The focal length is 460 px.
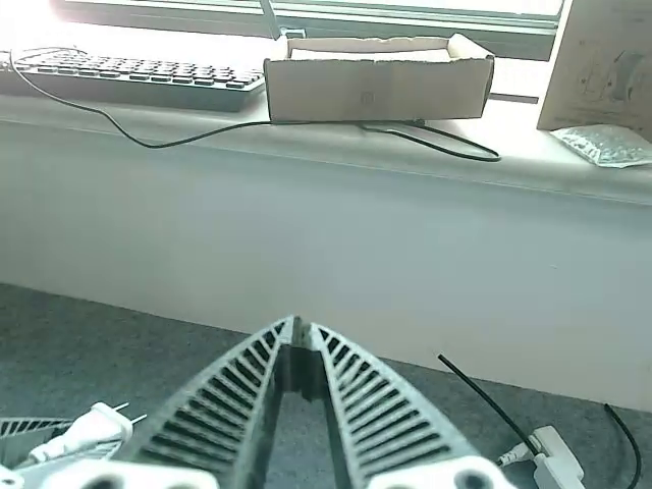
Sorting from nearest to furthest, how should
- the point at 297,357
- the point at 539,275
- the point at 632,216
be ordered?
the point at 297,357
the point at 632,216
the point at 539,275

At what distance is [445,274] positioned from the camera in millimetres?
457

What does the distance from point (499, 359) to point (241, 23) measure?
0.579m

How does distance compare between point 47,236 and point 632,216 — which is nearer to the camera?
point 632,216

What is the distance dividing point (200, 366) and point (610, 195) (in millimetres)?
436

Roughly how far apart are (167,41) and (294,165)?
1.197ft

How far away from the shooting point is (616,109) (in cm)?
38.9

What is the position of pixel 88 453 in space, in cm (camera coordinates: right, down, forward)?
(-11.4, 9.5, 21.0)

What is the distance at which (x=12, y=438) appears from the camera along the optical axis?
19.8cm

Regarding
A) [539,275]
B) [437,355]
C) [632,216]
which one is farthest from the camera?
[437,355]

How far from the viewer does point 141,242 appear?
20.61 inches

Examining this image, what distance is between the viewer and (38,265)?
580 millimetres

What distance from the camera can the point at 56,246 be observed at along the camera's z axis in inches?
21.85

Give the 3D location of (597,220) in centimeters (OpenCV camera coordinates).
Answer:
(22.1, -2.1, 39.3)

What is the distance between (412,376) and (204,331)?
0.839 ft

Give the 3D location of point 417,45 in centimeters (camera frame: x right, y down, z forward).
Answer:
(8.0, -20.2, 46.6)

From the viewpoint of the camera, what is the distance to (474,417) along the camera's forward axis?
47.6 centimetres

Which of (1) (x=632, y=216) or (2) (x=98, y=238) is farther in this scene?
(2) (x=98, y=238)

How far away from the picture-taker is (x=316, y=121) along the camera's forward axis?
39.9cm

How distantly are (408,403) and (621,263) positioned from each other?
0.393 metres

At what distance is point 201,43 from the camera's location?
0.641 meters

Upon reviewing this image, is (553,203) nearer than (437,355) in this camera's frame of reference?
Yes

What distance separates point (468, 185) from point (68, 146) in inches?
15.67
